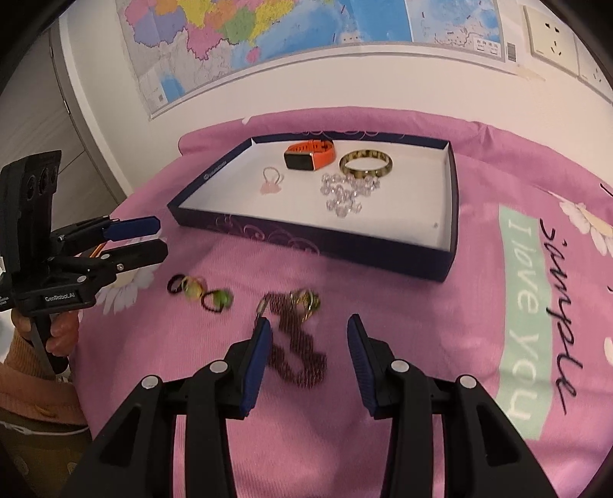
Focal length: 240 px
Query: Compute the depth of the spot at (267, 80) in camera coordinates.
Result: 33.3 cm
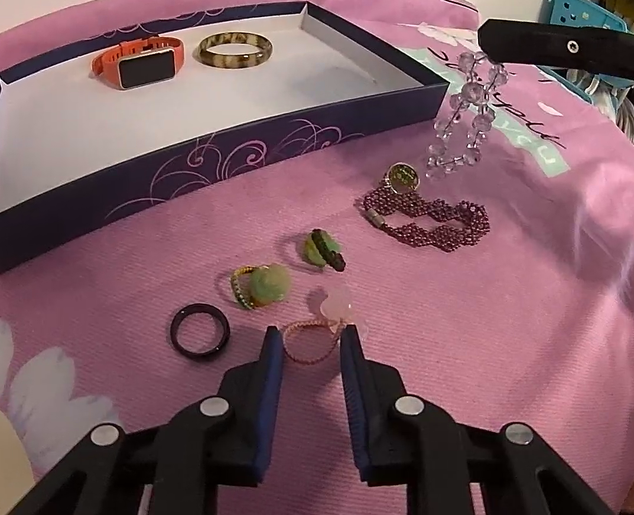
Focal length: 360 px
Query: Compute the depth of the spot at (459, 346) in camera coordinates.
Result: 14.1 cm
